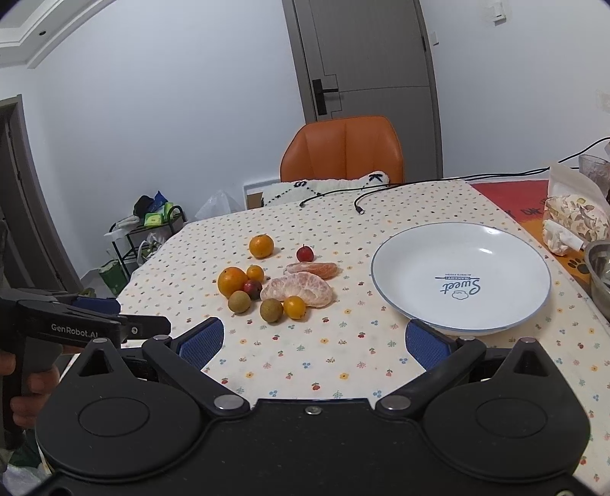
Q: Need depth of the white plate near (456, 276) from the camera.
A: Approximately 313 mm.
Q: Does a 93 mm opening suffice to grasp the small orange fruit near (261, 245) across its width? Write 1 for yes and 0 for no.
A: 1
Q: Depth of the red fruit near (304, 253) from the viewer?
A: Approximately 413 mm.
